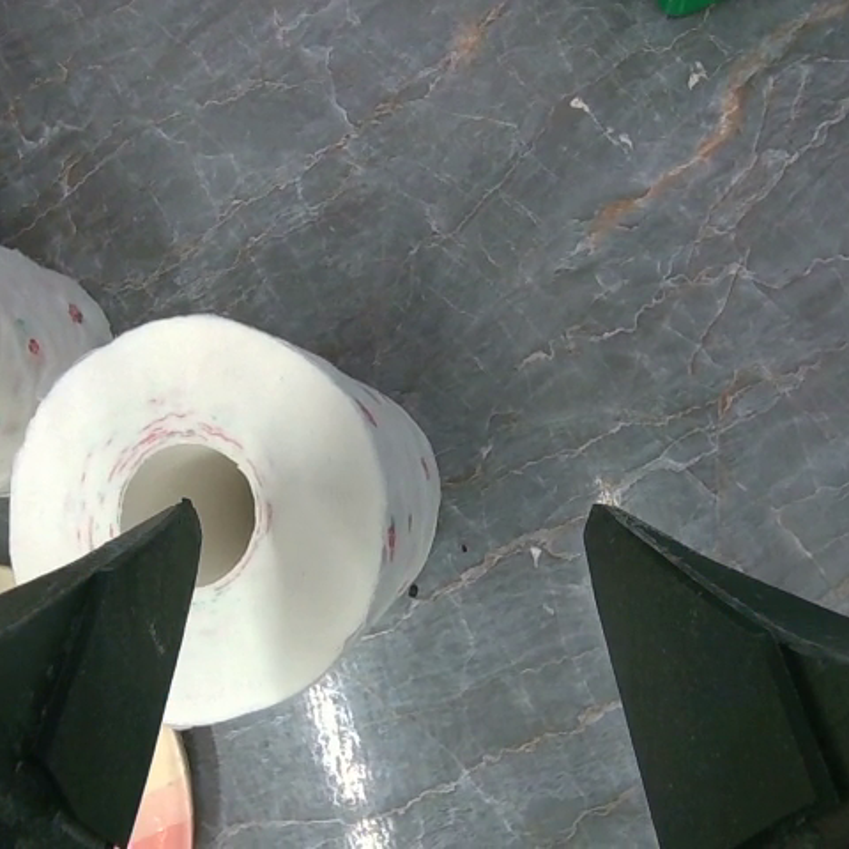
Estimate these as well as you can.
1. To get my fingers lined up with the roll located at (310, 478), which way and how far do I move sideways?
2.1 centimetres to the left
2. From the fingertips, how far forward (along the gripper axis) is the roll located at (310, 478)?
2.4 centimetres
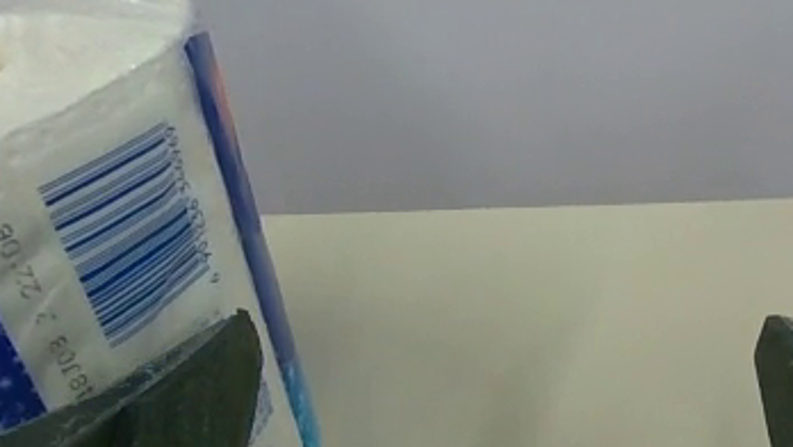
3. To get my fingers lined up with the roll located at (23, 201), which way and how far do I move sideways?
6.4 centimetres to the left
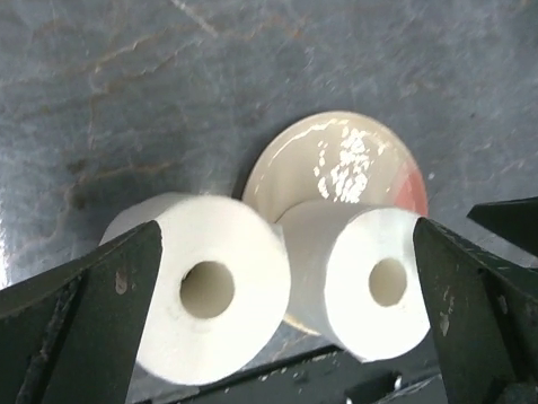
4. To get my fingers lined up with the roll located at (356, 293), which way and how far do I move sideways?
4.7 centimetres to the right
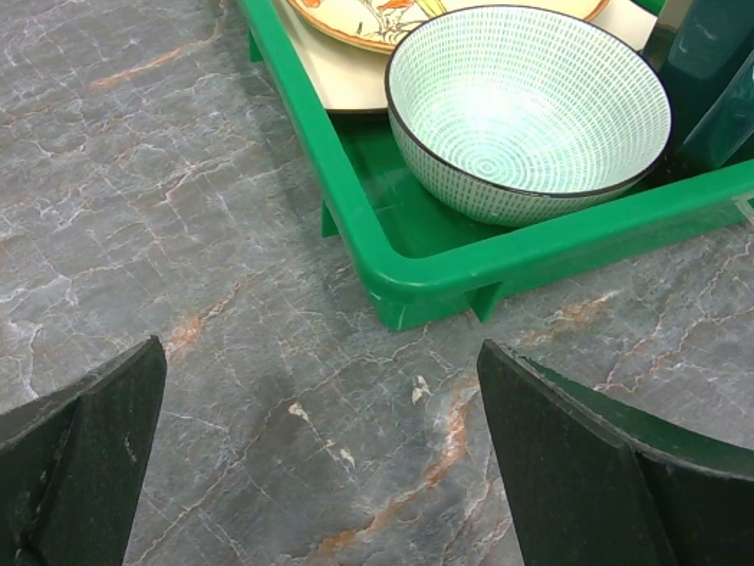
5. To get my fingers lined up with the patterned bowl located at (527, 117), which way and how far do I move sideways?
9.5 centimetres to the right
